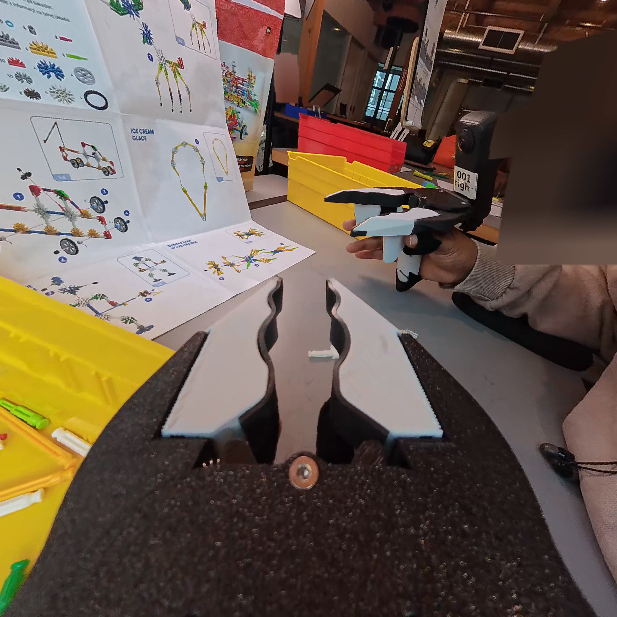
What's the camera depth reading for the sleeve seen at column 550, row 300?
Options: 57 centimeters | 97 centimeters | 34 centimeters
34 centimeters
I'm checking: the point at column 84, row 103 further than 20 centimeters from the camera?
Options: No | Yes
Yes
Of the two, the point at column 152, row 35 and the point at column 518, row 13, which is closest to the camera?
Options: the point at column 152, row 35 | the point at column 518, row 13
the point at column 152, row 35
In this photo, does the folded instruction sheet seen at column 110, row 187 lie less than 70 centimeters from the point the shot was taken from?
Options: Yes | No
Yes
Compute the depth of the grey table seen at column 451, row 360 in camera coordinates.
Options: 6 centimeters | 14 centimeters | 30 centimeters | 3 centimeters
30 centimeters
